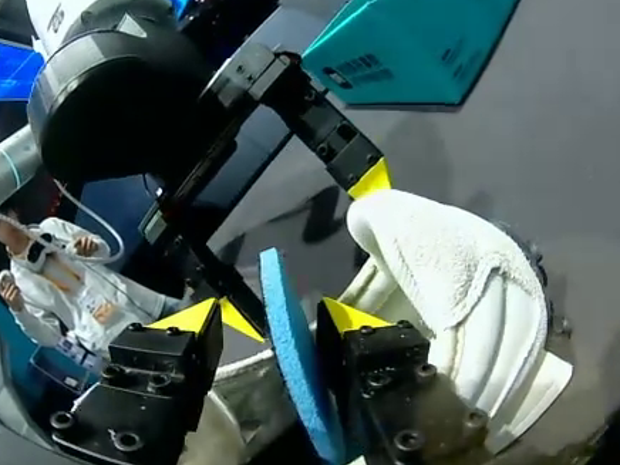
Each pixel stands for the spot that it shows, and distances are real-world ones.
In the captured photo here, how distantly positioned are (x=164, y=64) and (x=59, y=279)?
129.2 centimetres

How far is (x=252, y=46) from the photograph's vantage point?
10.8 centimetres

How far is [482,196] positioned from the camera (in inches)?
7.88

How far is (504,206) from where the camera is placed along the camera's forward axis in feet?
0.587

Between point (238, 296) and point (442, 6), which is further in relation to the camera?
point (442, 6)

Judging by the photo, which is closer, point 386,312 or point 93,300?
point 386,312

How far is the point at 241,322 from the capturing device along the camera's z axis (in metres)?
0.163

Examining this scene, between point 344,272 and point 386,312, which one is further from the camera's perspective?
point 344,272

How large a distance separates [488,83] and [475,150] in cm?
9.4

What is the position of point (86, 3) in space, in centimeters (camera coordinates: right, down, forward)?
(-12.4, -12.8, 9.7)

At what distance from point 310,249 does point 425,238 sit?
300 mm

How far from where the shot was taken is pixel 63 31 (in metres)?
0.101

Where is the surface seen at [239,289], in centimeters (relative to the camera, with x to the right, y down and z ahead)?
(-3.9, 3.3, 16.7)

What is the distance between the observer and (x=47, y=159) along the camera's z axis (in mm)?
78

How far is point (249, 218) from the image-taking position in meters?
0.691

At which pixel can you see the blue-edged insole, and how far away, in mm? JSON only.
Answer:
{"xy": [300, 383], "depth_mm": 82}

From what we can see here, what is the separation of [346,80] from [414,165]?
245mm

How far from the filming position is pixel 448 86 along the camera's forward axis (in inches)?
10.40
